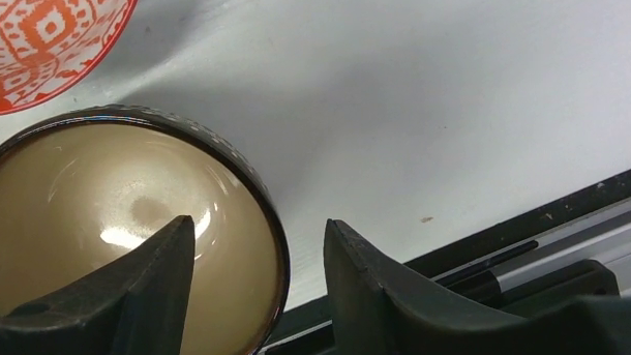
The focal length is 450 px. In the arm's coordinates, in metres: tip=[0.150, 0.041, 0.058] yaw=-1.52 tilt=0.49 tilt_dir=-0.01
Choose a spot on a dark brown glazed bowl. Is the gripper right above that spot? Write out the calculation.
Dark brown glazed bowl: pixel (90, 202)
Spot straight below the gripper: (257, 221)
Offset right in the picture ~ -0.062 m
Offset up in the picture ~ -0.002 m
Picture right, in the arm's axes = (cos(yaw), sin(yaw)) = (cos(-1.52), sin(-1.52)) = (0.051, -0.999)
Picture up, in the arm's axes = (-sin(yaw), cos(yaw)) = (0.999, 0.051)
Move = offset right * picture right + offset up * picture up = -0.062 * (0.051, -0.999) + (-0.002) * (0.999, 0.051) = (-0.005, 0.062) m
Target = tip + move = (0.150, 0.041) + (-0.005, 0.062) = (0.145, 0.103) m
Length of the move = sqrt((-0.005)**2 + 0.062**2) = 0.062 m
Lined up (within 0.02 m)? 0.062 >= 0.02, so no
